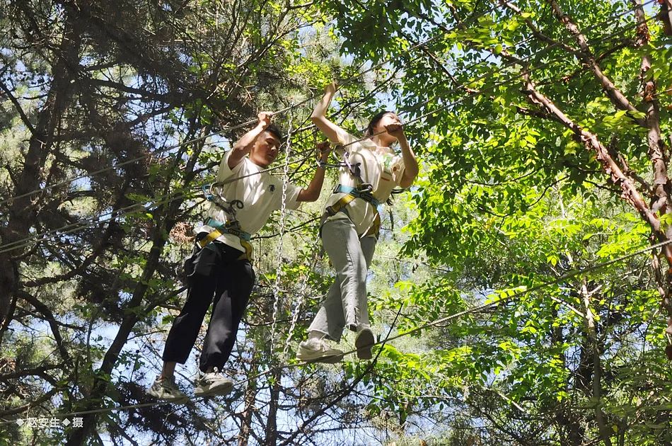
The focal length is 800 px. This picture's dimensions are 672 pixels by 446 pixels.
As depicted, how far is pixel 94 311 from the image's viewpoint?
28.4ft

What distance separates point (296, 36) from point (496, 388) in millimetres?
5431

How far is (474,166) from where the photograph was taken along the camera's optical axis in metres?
7.27

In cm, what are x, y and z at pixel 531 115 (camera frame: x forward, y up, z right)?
(616, 83, 150)

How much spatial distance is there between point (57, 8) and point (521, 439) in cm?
701

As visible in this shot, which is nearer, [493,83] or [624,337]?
[493,83]

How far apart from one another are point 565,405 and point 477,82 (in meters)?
4.43

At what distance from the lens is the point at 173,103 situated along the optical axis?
8008 millimetres

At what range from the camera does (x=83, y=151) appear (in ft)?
30.6

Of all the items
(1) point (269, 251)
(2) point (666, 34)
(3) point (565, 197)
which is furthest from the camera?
(1) point (269, 251)

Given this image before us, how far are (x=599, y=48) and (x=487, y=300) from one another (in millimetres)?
3421

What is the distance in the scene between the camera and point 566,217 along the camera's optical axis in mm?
10242

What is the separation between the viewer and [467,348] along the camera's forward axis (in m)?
9.09

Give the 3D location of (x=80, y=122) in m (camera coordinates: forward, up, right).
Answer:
(8.73, 1.09, -2.78)

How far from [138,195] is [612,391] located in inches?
246

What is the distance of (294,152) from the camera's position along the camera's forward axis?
29.2ft

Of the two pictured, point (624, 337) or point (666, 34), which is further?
point (624, 337)

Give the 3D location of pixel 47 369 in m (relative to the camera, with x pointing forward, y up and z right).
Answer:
(8.37, -1.52, -3.00)

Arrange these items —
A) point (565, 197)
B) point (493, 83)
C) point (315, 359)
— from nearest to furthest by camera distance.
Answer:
point (315, 359), point (493, 83), point (565, 197)

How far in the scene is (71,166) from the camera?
8.97 m

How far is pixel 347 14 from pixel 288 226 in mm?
3168

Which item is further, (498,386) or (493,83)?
(498,386)

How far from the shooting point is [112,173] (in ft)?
27.1
